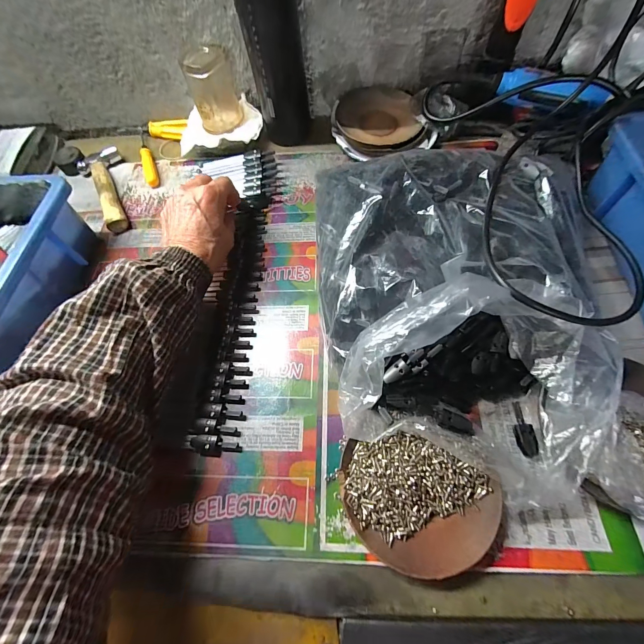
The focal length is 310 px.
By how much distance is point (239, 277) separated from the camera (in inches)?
13.36

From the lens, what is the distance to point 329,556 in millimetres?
227

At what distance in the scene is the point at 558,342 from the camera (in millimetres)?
244

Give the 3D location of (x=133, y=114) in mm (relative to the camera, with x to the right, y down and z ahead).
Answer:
(-287, -315, 466)

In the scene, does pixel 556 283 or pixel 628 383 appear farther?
pixel 628 383

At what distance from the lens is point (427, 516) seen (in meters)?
0.228

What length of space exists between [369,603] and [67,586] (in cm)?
18.4

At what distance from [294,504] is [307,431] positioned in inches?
2.23

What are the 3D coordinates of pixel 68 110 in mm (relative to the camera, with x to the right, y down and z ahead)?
(-378, -315, 457)

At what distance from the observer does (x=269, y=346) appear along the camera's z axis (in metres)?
0.309

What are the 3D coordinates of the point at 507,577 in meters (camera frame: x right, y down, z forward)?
(0.132, 0.182, 0.217)

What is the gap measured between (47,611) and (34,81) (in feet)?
1.999

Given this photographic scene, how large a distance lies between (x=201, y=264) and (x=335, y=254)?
122mm

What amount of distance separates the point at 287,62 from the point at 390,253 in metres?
0.289

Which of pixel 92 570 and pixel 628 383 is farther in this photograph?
pixel 628 383

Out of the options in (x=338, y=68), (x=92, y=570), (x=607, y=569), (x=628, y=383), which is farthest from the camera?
(x=338, y=68)

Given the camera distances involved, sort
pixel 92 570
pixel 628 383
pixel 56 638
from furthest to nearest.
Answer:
pixel 628 383, pixel 92 570, pixel 56 638

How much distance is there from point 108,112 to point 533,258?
0.601m

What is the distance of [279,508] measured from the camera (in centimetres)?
24.5

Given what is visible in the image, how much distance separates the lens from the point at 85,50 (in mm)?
396

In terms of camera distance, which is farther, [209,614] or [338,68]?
[338,68]

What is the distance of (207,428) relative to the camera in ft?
0.884

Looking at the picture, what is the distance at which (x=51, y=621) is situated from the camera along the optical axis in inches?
5.27
